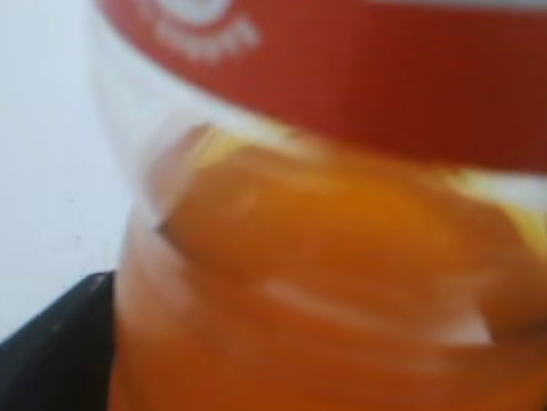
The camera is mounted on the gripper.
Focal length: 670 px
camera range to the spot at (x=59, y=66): 269 mm
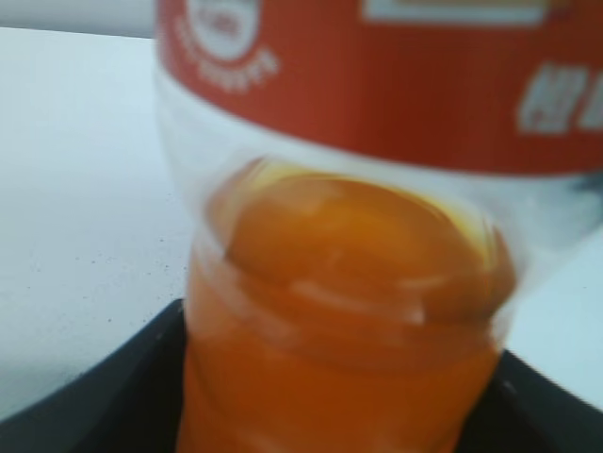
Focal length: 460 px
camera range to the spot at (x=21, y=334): 156 mm
